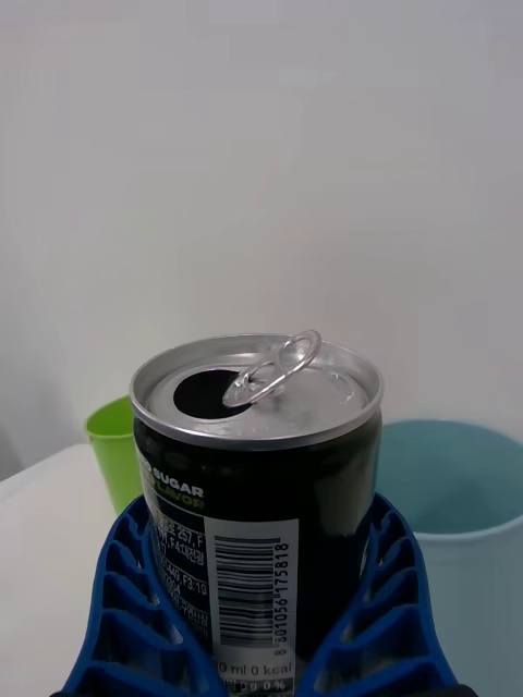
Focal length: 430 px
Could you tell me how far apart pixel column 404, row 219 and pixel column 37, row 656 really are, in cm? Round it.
63 centimetres

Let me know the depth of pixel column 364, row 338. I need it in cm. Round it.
48 centimetres

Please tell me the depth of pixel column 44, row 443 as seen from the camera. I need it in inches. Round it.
44 inches

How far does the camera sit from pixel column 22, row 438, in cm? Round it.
117 centimetres

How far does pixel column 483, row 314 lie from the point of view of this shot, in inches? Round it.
16 inches

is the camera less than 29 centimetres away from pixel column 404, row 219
no

